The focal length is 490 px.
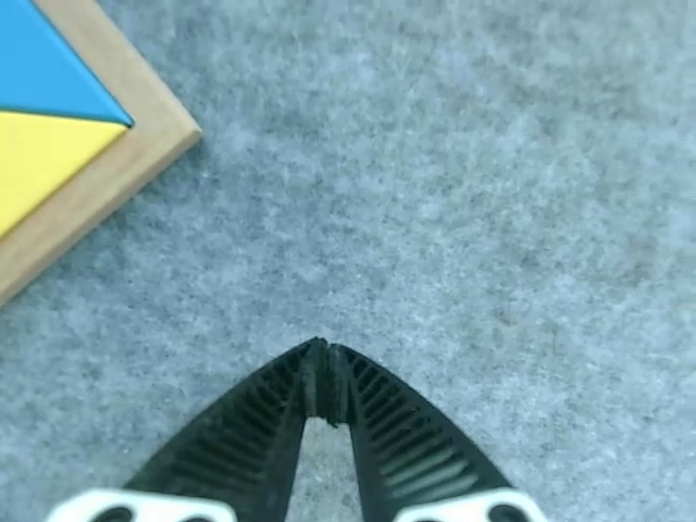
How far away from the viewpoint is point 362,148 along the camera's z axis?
0.128 m

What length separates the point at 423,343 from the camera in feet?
0.447

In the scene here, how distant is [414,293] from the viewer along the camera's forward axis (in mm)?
134

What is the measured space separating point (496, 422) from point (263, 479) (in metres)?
0.081

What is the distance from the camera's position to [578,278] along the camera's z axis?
0.136m

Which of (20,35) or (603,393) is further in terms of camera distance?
(603,393)

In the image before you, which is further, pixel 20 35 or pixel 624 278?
pixel 624 278

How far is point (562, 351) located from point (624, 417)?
0.091ft

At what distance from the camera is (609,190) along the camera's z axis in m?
0.133

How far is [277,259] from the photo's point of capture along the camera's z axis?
0.428 feet

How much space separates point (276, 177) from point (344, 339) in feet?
0.155

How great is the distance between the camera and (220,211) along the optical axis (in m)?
0.128

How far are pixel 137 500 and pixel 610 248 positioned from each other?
4.94 inches

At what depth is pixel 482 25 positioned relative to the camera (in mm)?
126

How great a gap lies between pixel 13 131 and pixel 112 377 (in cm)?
6.6

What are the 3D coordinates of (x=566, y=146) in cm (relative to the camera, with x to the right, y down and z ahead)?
(5.4, -3.1, 13.1)

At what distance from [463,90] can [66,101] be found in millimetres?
96

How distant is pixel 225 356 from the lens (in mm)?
133

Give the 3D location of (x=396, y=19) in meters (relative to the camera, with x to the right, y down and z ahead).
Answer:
(0.009, -0.061, 0.124)

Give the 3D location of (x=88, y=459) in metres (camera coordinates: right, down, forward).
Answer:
(-0.075, 0.054, 0.134)
